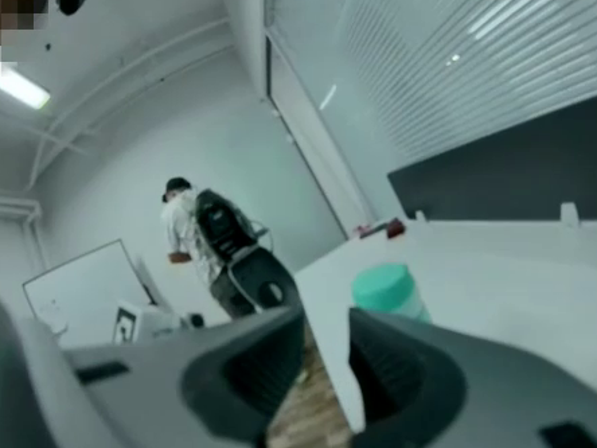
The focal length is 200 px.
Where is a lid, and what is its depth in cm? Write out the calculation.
Position in the image: (383, 287)
Endpoints: (352, 287), (413, 287)
Size in pixels = 413 − 352 = 61 px
Real size ≈ 5.1 cm
Depth = focal length × real size ÷ size in pixels = 200 × 5.1 ÷ 61 = 16.7 cm
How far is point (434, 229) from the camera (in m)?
0.695
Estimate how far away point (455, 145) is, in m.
0.529
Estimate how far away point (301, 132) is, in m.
2.444
